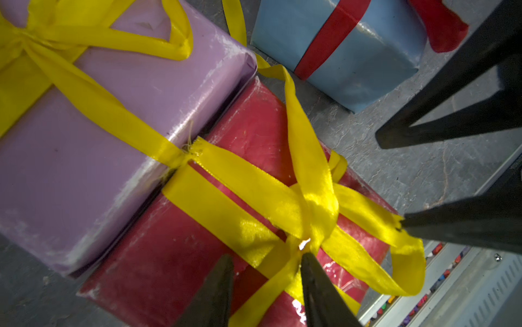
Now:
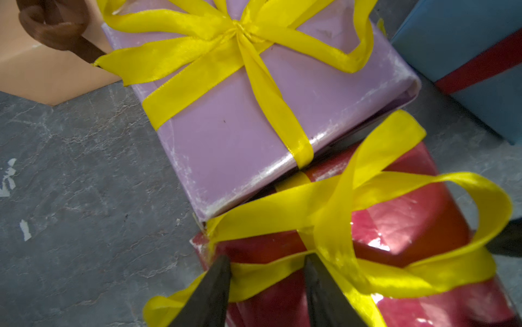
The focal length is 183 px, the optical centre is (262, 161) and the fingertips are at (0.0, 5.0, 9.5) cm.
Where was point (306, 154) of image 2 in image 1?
[171, 153]
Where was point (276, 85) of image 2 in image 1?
[109, 92]
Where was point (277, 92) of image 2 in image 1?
[112, 99]
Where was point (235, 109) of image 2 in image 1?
[61, 133]
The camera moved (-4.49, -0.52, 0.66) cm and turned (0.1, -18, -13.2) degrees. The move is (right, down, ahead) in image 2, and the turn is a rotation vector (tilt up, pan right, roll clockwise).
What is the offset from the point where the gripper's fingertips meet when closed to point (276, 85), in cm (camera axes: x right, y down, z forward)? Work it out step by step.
Same point in image 1: (109, 92)
Lens distortion: small
Without the rotation = (109, 92) rotated by (-0.1, 18, 13.2) degrees = (203, 82)
Disparity in x = 203 - 276 = -73 px
Pixels from centre = 203 - 262 = -59 px
Depth = (focal length * move right - pixels from centre * move ahead) / disparity = (183 * (-4.49) - (-59) * 0.66) / (-73) = (-821.67 - (-38.94)) / (-73) = -782.73 / (-73) = 10.7 cm
Right of the camera ≈ 0.8 cm
Down from the camera ≈ -4.1 cm
Offset = (right, down, depth) - fingertips = (0.8, -4.1, 10.7) - (0.0, 5.0, 9.5) = (0.8, -9.1, 1.2) cm
Is that point where the fingertips would close? no
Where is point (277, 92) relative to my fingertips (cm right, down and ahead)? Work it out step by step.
Same point in image 1: (112, 99)
Lens distortion: small
Without the rotation = (112, 99) rotated by (-0.1, 18, 13.2) degrees = (204, 88)
Disparity in x = 204 - 277 = -73 px
Pixels from centre = 204 - 262 = -58 px
Depth = (focal length * move right - pixels from centre * move ahead) / disparity = (183 * (-4.49) - (-58) * 0.66) / (-73) = (-821.67 - (-38.28)) / (-73) = -783.39 / (-73) = 10.7 cm
Right of the camera ≈ 0.9 cm
Down from the camera ≈ -3.7 cm
Offset = (right, down, depth) - fingertips = (0.9, -3.7, 10.7) - (0.0, 5.0, 9.5) = (0.9, -8.7, 1.2) cm
Is that point where the fingertips would close? no
